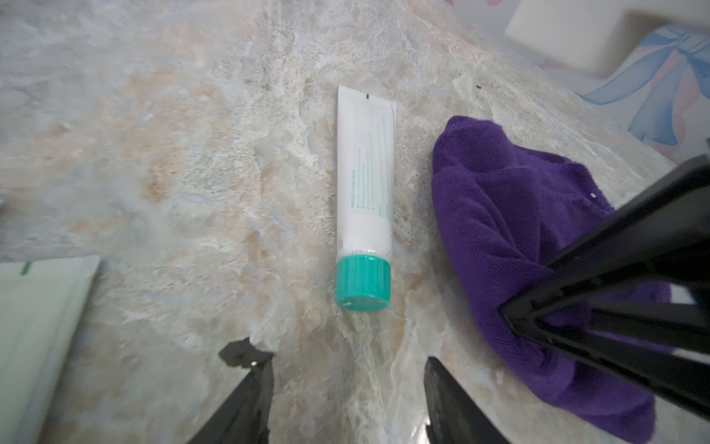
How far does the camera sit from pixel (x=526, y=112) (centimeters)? Maybe 25.2 cm.
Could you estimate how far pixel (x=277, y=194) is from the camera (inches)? About 5.7 in.
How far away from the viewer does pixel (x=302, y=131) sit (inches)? It's about 6.6 in away.
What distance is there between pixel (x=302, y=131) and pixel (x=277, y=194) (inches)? Close to 1.9 in.
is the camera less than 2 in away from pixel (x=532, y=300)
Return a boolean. false
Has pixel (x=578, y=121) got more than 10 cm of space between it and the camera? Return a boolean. true
